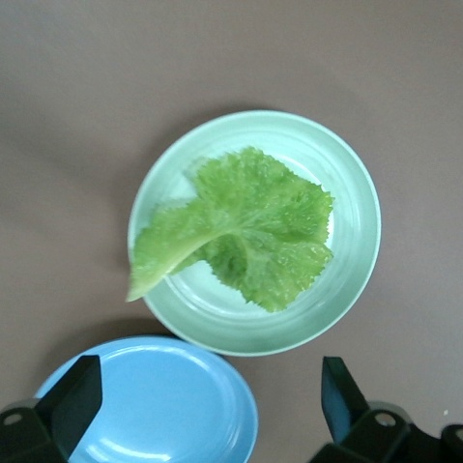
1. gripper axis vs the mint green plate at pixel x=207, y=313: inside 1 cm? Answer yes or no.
No
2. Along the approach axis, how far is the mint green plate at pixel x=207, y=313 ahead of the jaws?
15.6 cm
